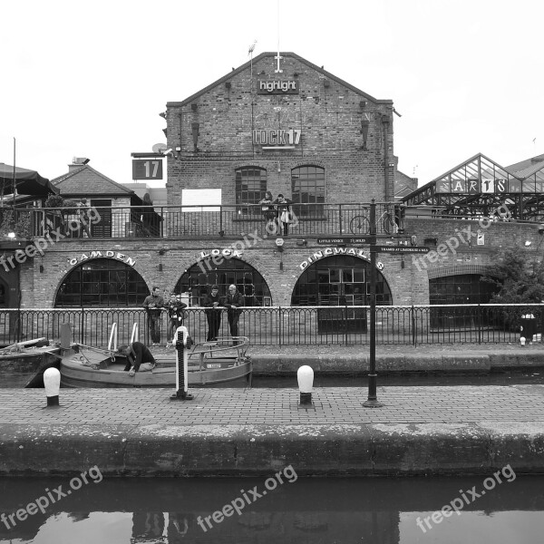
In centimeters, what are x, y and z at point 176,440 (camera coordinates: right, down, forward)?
(-117, 206, 687)

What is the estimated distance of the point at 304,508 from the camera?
6203mm

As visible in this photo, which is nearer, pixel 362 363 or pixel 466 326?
pixel 362 363

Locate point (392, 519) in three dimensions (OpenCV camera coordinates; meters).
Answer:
(1.28, 2.64, 5.99)

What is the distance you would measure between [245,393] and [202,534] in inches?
152

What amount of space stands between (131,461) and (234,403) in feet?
7.31

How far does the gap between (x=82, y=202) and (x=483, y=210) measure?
63.6 feet

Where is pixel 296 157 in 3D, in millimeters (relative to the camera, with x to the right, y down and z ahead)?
(927, -4426, 21672)

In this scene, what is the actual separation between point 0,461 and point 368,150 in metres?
17.6

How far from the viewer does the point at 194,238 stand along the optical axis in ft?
61.2

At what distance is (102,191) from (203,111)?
6.26m

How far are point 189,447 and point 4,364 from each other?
6.17 meters

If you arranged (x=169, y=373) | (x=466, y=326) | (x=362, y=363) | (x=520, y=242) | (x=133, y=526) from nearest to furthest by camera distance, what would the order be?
(x=133, y=526)
(x=169, y=373)
(x=362, y=363)
(x=466, y=326)
(x=520, y=242)

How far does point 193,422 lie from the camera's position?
24.9 ft

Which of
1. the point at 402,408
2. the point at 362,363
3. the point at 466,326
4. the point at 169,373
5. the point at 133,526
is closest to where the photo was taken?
the point at 133,526

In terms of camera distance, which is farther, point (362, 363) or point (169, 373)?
point (362, 363)

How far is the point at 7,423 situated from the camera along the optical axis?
24.1ft

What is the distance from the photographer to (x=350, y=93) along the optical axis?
21672 millimetres

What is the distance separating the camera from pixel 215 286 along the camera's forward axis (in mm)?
18703

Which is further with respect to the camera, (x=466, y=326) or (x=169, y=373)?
(x=466, y=326)

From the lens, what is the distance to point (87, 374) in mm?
10766

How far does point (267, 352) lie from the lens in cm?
1464

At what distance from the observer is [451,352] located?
47.2 feet
